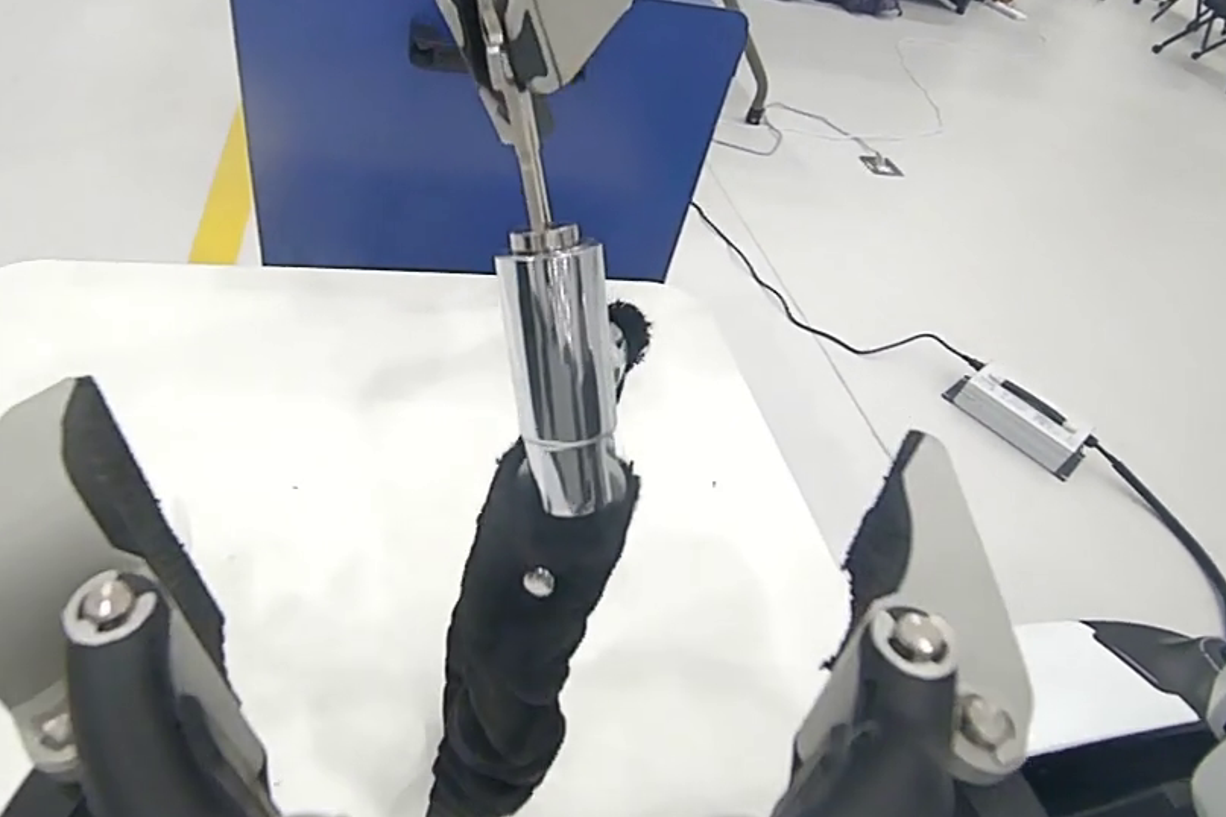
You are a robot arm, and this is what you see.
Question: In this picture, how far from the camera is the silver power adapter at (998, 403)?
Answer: Maybe 1.556 metres.

